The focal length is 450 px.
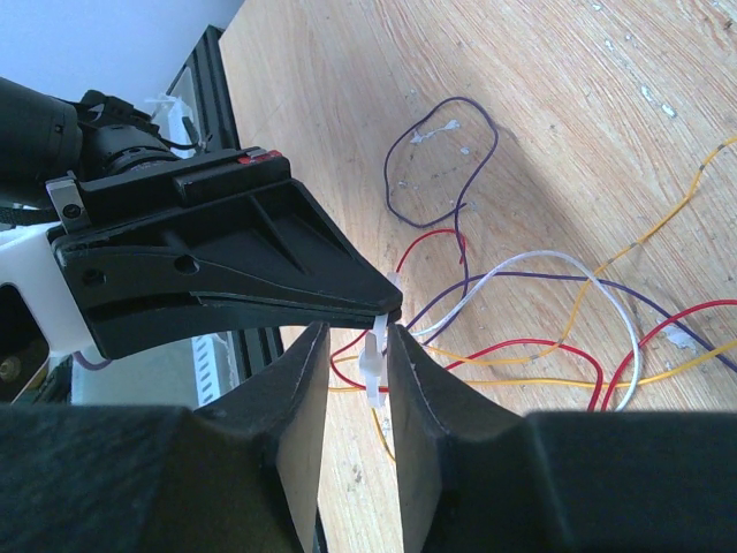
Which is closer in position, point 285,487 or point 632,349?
point 285,487

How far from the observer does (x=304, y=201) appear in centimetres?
19.5

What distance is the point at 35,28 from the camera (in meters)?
0.580

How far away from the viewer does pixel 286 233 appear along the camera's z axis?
0.186m

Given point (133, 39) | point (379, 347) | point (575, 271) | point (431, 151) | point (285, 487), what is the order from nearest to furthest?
point (285, 487) → point (379, 347) → point (575, 271) → point (431, 151) → point (133, 39)

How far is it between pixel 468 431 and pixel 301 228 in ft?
0.458

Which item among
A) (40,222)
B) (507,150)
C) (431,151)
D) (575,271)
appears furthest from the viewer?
(431,151)

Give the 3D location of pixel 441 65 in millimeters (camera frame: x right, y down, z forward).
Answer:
(50, -152, 319)

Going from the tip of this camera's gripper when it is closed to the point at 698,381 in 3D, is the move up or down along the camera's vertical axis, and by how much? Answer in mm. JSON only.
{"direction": "down", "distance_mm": 24}

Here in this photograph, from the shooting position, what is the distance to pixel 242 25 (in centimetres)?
56.8

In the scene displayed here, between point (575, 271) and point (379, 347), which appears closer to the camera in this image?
point (379, 347)

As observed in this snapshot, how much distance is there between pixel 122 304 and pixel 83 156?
91 mm

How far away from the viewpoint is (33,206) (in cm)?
20.4

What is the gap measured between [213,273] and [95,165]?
9.8cm

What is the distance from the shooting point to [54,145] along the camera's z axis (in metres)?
0.201

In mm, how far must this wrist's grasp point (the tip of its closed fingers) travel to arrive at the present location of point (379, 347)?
24

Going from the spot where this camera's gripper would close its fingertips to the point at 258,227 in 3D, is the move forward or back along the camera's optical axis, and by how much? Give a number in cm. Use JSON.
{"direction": "forward", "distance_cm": 3.3}

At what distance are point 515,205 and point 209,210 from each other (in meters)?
0.168

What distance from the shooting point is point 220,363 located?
0.429 m

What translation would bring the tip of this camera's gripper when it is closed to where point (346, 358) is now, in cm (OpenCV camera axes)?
(-1.2, 3.9, 17.4)

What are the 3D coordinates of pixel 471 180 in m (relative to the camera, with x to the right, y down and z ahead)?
(0.056, -0.056, 0.254)

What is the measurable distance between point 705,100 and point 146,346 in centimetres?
26.6

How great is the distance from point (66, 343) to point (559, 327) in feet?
0.719

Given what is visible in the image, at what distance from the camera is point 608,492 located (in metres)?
0.031

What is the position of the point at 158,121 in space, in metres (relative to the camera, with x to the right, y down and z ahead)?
(-0.306, -0.227, 0.646)

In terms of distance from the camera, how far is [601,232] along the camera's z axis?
0.223 metres

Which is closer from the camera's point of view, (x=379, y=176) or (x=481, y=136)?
(x=481, y=136)
